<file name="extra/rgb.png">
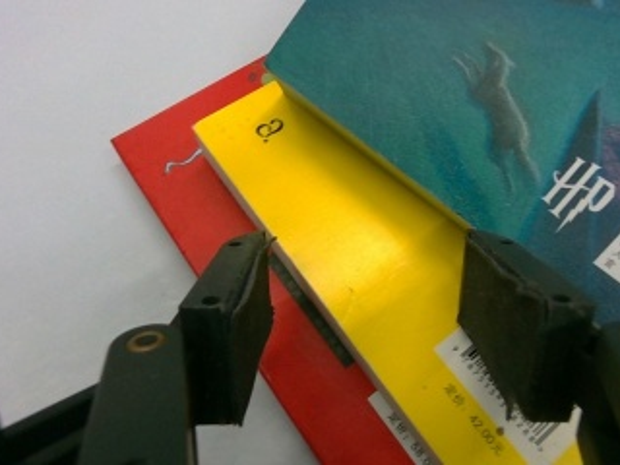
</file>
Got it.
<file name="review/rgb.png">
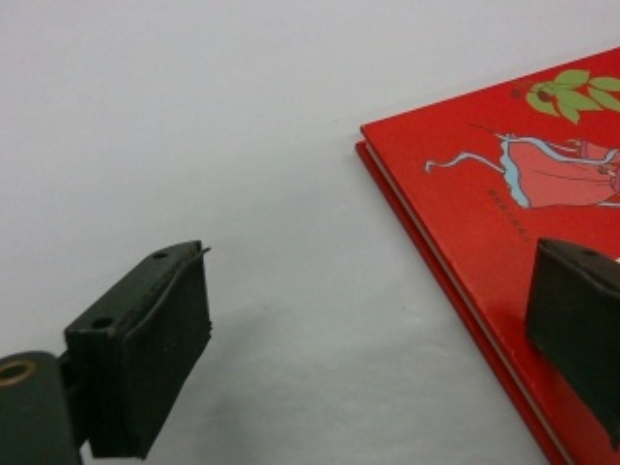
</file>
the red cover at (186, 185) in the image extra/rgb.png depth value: 6 inches
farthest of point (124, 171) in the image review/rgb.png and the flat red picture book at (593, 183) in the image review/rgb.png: point (124, 171) in the image review/rgb.png
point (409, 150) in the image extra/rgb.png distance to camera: 4 inches
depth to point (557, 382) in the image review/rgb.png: 4 inches
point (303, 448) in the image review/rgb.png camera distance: 4 inches
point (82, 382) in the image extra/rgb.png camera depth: 5 inches
